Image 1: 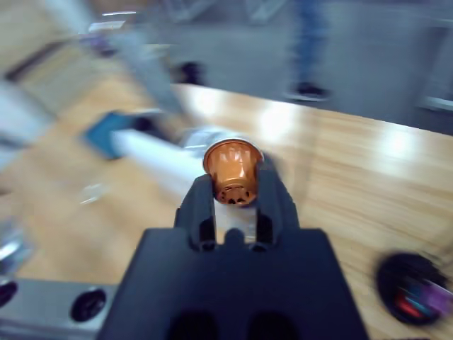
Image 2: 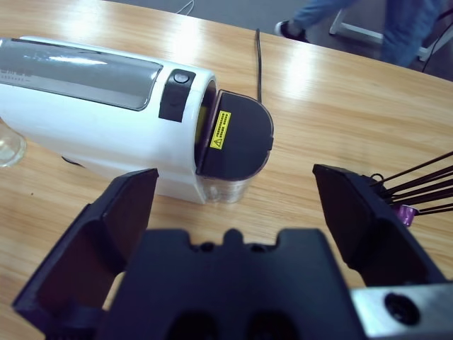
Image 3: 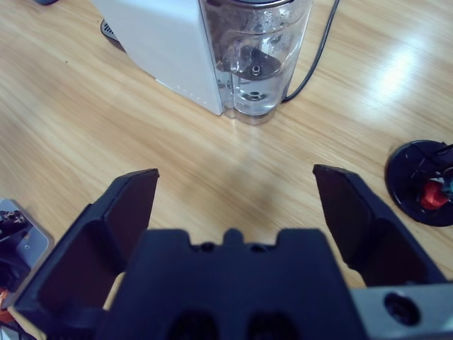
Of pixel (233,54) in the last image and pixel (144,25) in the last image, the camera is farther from pixel (144,25) in the last image.
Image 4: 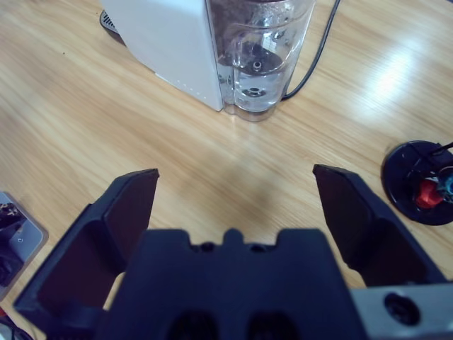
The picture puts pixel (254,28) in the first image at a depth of 260.1cm.
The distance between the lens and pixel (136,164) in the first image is 61.1cm.
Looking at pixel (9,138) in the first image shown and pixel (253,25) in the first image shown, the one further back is pixel (253,25) in the first image shown.
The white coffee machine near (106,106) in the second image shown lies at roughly 17.2cm from the camera.
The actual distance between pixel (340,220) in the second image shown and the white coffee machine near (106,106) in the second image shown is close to 18.8cm.
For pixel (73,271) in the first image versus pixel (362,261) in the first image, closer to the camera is pixel (362,261) in the first image.
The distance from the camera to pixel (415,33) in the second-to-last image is 32.2cm.
